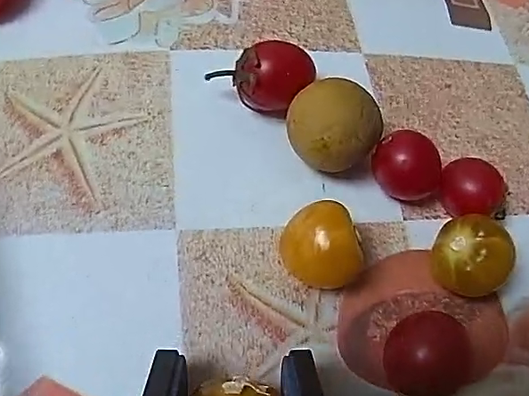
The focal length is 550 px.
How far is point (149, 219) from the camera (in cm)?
14.8
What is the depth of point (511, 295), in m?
0.150
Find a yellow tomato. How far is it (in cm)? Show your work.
Location: (320, 249)
Opposite edges: (303, 208), (336, 288)
Apparent size = sqrt((336 - 303)^2 + (288 - 208)^2) = 87 px
Physical size: about 2.1 cm
Depth = focal length * physical size / apparent size = 550 * 2.1 / 87 = 13.3 cm
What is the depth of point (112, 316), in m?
0.137
